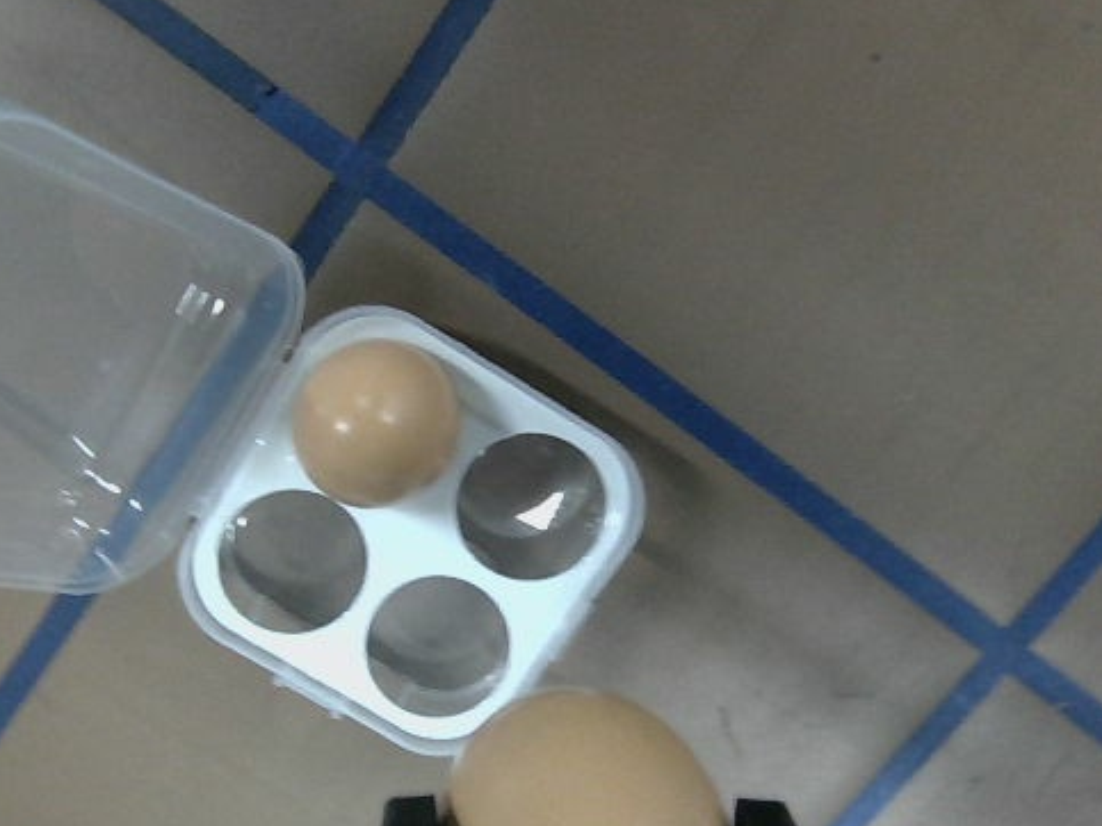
Between the tray lid and the brown egg seen at (375,418), the one that lies farther from the camera is the tray lid.
The brown egg seen at (375,418) is roughly 4.2 cm across.
